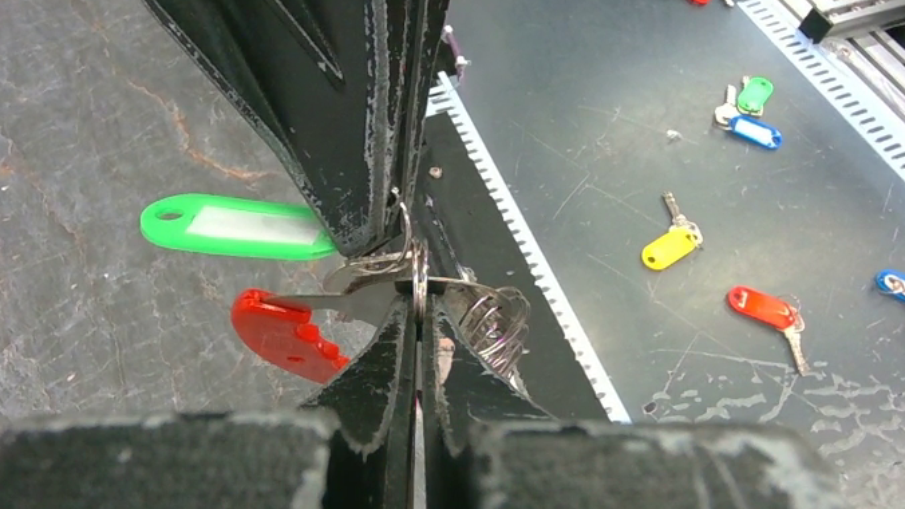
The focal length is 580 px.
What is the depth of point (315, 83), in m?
0.119
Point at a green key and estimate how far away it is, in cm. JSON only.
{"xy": [206, 224], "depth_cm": 13.3}
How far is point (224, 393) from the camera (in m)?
0.401
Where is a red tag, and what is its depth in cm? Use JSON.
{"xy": [750, 302], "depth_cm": 43.6}
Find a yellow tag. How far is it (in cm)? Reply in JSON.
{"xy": [675, 244], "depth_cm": 45.9}
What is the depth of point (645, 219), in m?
0.478
